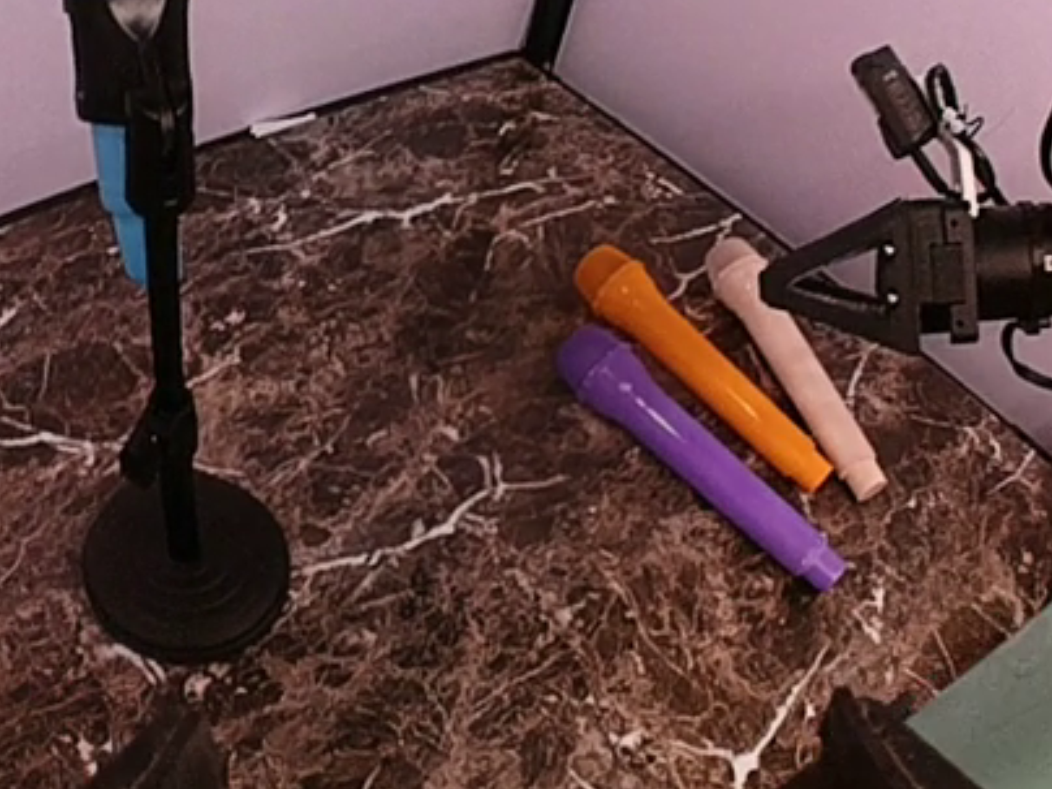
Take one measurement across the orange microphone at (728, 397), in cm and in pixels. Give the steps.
Real span ≈ 23.1 cm
Opposite edges: (587, 256), (817, 486)
Span in the image = √((817 − 587)² + (486 − 256)²) = 325 px
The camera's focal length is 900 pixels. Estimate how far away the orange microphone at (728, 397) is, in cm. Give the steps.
Distance = focal length × real span ÷ span in the image = 900 × 23.1 ÷ 325 = 64.0 cm
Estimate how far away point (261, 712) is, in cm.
39.6
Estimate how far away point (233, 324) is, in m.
0.576
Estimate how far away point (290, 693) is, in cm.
40.7
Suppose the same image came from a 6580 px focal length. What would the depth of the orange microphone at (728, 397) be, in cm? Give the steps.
Distance = focal length × real span ÷ span in the image = 6580 × 23.1 ÷ 325 = 467.7 cm
